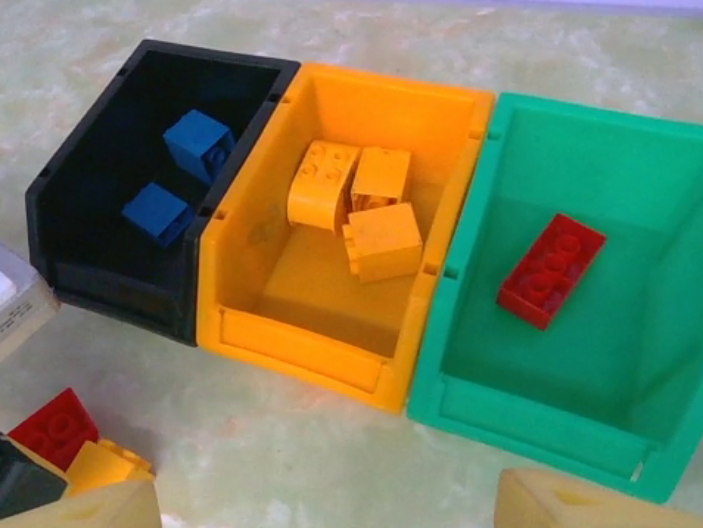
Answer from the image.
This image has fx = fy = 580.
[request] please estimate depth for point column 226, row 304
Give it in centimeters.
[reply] 31.8 cm
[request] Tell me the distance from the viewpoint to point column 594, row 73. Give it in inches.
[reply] 17.3 in
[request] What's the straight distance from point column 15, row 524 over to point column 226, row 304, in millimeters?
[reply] 248 mm
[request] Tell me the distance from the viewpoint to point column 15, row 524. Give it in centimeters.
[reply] 7.1 cm
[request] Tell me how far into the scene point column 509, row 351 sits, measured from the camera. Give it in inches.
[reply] 12.9 in
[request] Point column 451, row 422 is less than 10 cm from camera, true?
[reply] no
